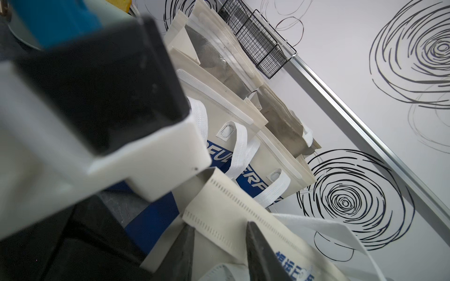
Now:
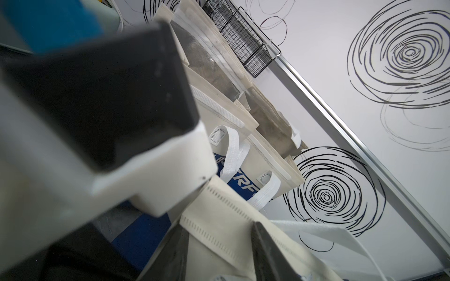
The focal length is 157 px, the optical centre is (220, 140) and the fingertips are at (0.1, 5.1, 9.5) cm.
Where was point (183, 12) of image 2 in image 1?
[196, 17]
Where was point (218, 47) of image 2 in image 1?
[230, 48]
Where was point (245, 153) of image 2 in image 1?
[255, 150]
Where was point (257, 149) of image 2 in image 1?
[267, 147]
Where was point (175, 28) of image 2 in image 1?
[189, 31]
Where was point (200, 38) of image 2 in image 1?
[213, 40]
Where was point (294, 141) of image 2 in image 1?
[306, 139]
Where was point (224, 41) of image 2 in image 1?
[235, 42]
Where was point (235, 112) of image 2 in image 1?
[244, 109]
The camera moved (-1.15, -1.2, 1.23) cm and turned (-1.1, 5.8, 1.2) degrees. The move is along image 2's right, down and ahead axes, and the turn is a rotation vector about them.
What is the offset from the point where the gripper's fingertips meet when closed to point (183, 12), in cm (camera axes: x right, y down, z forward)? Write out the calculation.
In image 1: (196, 17)
Lens distortion: small
Corrected for the turn = (196, 17) rotated by (1.1, -5.8, -1.2) degrees = (176, 10)
Parallax in x = 176 - 183 = -7 px, too small to triangulate
Depth by eye ≈ 20.0 cm
Right of the camera ≈ -4.7 cm
Down from the camera ≈ -15.2 cm
Offset = (right, down, depth) - fingertips = (-4.7, -15.2, 20.0) - (0.1, 5.1, 9.5) = (-4.8, -20.3, 10.5) cm
Between the fingers? no
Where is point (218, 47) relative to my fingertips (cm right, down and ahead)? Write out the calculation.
In image 1: (230, 48)
Lens distortion: small
Corrected for the turn = (230, 48) rotated by (1.1, -5.8, -1.2) degrees = (212, 44)
Parallax in x = 212 - 218 = -6 px, too small to triangulate
Depth by eye ≈ 26.9 cm
Right of the camera ≈ -0.3 cm
Down from the camera ≈ -14.8 cm
Offset = (right, down, depth) - fingertips = (-0.3, -14.8, 26.9) - (0.1, 5.1, 9.5) = (-0.4, -19.9, 17.4) cm
Between the fingers? no
